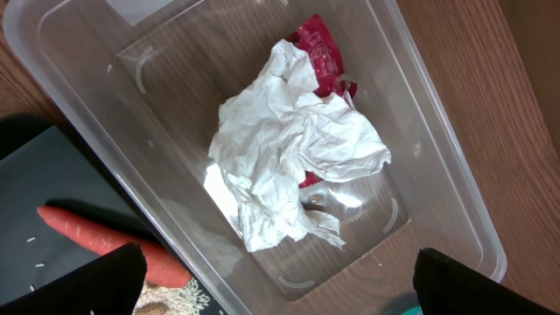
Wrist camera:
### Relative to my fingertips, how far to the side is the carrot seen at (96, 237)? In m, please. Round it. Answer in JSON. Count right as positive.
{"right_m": -0.15}

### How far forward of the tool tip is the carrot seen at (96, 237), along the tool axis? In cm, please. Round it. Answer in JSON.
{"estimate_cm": 11}

